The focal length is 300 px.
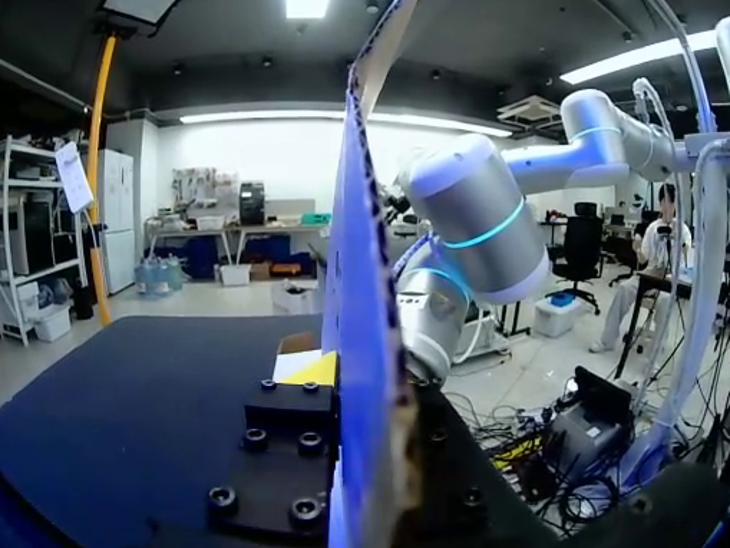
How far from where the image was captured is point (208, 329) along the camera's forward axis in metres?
0.601

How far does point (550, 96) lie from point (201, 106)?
5783 millimetres

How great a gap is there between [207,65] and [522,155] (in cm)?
506.5

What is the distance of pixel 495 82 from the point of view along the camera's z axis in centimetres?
429.8

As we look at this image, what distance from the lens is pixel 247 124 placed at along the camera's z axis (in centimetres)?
416.0

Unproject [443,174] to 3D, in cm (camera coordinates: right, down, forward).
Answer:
(8.4, -10.3, 29.8)

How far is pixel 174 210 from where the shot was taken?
4.048 m

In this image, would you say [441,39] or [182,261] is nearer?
[441,39]

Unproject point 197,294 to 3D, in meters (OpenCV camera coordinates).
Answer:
(-2.046, 0.297, 3.315)

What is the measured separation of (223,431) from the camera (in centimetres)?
30.4

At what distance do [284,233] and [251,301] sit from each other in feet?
4.587

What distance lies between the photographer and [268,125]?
4238mm

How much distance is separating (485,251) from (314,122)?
4.823m

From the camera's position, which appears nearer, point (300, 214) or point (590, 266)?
point (590, 266)

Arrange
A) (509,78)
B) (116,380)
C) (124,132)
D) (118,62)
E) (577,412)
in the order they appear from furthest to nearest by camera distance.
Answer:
(509,78), (124,132), (118,62), (577,412), (116,380)

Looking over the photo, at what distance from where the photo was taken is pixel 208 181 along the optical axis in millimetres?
4137

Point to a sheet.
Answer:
(359, 267)

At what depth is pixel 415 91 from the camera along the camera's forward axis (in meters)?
4.311
